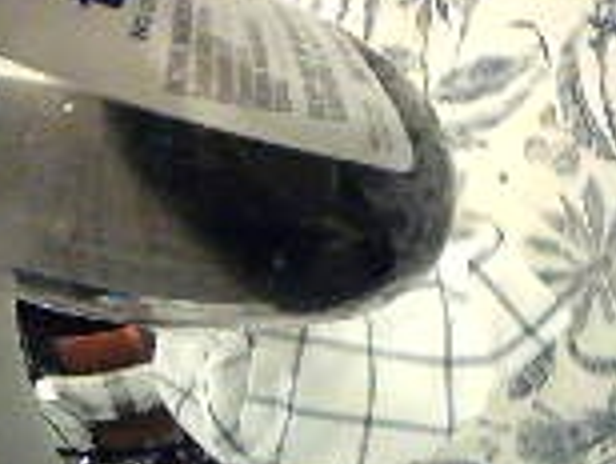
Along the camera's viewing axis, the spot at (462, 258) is 18.2 centimeters out.
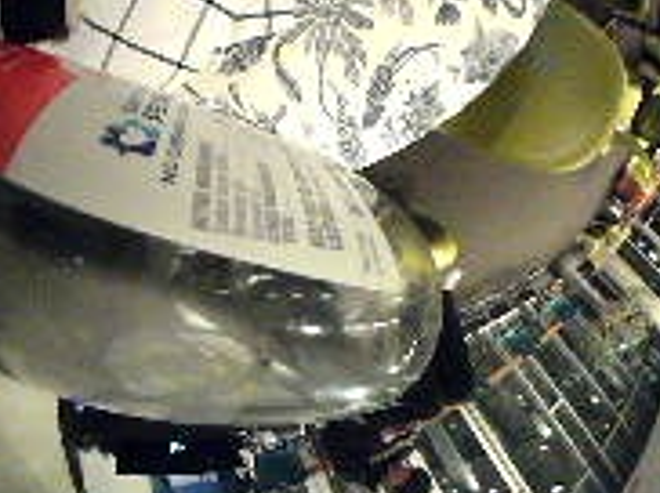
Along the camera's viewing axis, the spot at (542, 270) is 400.9 centimeters out.
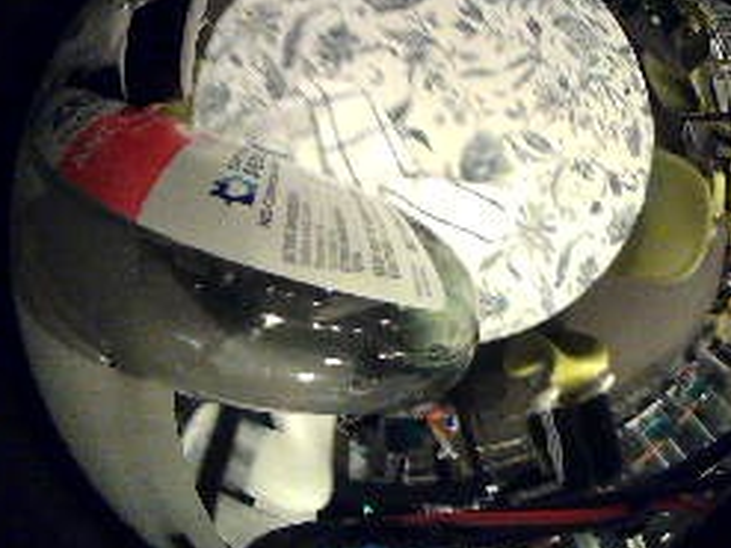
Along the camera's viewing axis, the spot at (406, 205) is 27.2 centimeters out.
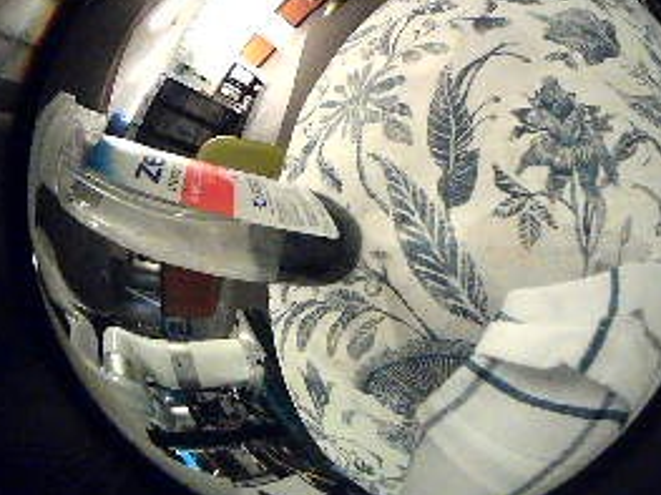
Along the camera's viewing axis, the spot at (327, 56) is 159.1 centimeters out.
